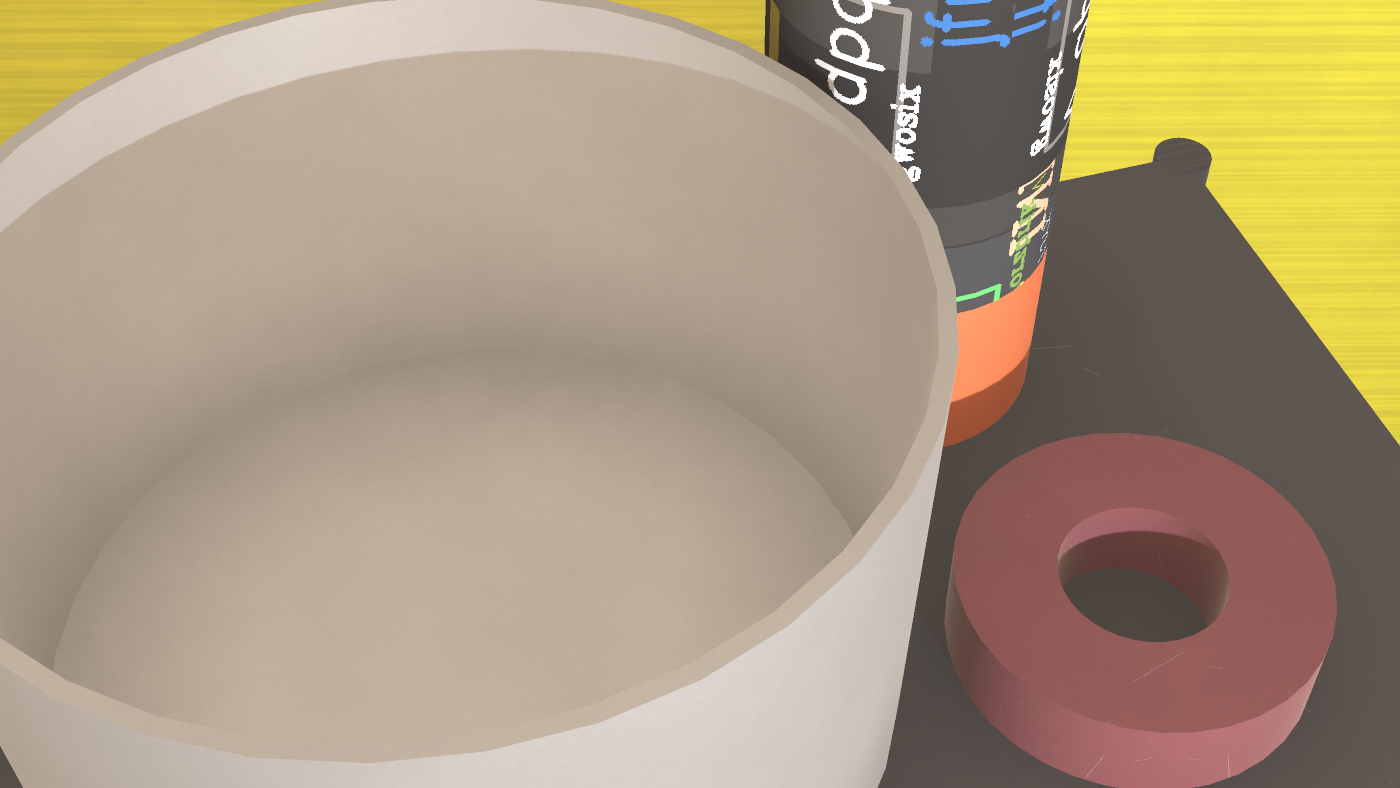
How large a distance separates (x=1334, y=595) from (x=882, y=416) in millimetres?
91

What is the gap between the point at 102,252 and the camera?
13.97 inches

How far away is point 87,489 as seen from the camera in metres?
0.37

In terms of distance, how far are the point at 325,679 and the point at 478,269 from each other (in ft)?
0.31

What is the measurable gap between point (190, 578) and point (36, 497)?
37mm

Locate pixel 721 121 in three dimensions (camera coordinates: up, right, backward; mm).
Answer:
(51, 4, -357)

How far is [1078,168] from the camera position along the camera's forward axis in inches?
32.35

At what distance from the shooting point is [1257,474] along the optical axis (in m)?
0.40

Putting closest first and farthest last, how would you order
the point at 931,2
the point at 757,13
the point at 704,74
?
the point at 931,2 < the point at 704,74 < the point at 757,13

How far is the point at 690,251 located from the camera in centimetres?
38.5

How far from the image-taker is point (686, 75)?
1.166 feet

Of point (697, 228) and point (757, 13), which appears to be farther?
point (757, 13)

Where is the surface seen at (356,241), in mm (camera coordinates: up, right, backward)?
(31, -71, -393)

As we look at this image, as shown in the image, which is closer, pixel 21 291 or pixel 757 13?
pixel 21 291

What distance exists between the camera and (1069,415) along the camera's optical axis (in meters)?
0.41

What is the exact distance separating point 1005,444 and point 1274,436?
5.8 cm

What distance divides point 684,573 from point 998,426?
0.08 meters

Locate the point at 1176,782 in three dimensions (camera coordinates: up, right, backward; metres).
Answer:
(-0.071, 0.086, -0.346)

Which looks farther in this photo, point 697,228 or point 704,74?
point 697,228

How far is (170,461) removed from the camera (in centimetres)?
39.5

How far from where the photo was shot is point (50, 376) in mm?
353

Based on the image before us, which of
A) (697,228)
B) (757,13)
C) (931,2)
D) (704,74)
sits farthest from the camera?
(757,13)

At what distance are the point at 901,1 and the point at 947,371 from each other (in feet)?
0.23
